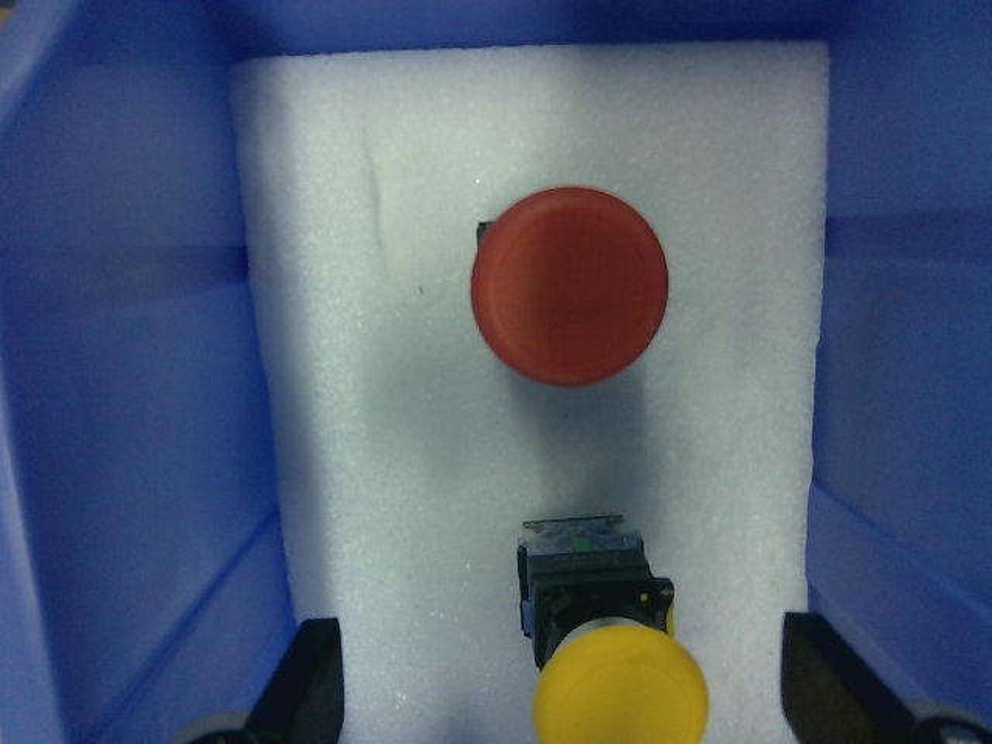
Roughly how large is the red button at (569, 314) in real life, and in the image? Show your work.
True span ≈ 3.7 cm
Edges: (569, 188), (569, 385)
Span in the image = 385 - 188 = 197 px
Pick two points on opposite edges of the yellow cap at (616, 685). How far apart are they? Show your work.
True span ≈ 3.6 cm
Edges: (538, 685), (706, 685)
Span in the image = 706 - 538 = 168 px
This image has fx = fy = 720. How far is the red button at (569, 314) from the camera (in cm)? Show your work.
Distance from the camera = focal length · true span / span in the image = 720 · 3.7 / 197 = 13.5 cm
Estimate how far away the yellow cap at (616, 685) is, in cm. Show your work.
Distance from the camera = focal length · true span / span in the image = 720 · 3.6 / 168 = 15.4 cm
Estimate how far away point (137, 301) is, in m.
0.15
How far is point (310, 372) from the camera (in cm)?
21.6
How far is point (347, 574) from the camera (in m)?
0.23
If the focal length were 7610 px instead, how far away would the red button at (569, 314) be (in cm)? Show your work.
Distance from the camera = focal length · true span / span in the image = 7610 · 3.7 / 197 = 142.9 cm
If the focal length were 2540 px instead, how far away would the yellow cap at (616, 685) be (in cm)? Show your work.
Distance from the camera = focal length · true span / span in the image = 2540 · 3.6 / 168 = 54.4 cm
